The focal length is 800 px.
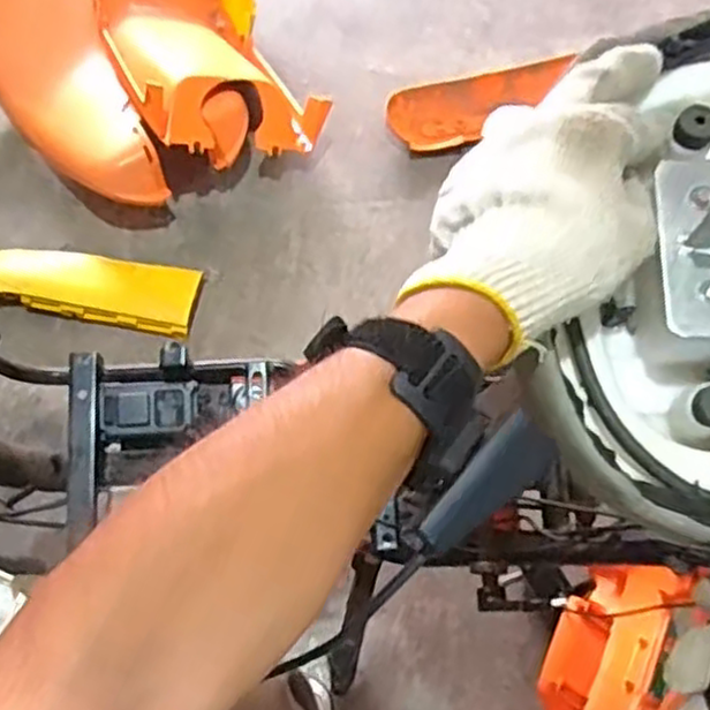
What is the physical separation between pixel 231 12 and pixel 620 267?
121.5 cm

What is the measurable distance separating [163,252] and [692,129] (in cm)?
88.6

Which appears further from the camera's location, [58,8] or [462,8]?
[462,8]

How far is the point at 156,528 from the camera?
0.242 meters

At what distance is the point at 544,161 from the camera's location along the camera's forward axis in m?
0.371

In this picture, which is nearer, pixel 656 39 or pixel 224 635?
pixel 224 635

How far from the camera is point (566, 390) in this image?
37.8 cm

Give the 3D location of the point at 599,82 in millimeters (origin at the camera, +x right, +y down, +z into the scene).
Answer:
(111, -125, 406)

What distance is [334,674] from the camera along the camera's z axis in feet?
2.945

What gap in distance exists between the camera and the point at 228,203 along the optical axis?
1.239 metres

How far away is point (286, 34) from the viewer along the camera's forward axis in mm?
1428

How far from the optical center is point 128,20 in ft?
4.273

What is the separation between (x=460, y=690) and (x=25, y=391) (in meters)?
0.688

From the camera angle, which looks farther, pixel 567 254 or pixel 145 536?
pixel 567 254

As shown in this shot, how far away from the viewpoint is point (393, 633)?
94.7 cm

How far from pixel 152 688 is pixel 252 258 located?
1004 mm

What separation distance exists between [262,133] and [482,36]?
499 millimetres

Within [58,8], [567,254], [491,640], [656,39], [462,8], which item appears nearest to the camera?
[567,254]

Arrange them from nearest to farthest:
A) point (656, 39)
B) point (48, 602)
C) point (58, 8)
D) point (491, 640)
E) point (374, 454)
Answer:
point (48, 602) → point (374, 454) → point (656, 39) → point (491, 640) → point (58, 8)

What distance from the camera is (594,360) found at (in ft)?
1.331

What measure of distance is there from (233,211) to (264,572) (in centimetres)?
103.0

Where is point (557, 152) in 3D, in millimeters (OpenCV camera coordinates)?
(84, -85, 369)

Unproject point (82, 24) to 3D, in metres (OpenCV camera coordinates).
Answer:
(-0.442, -0.525, 1.290)
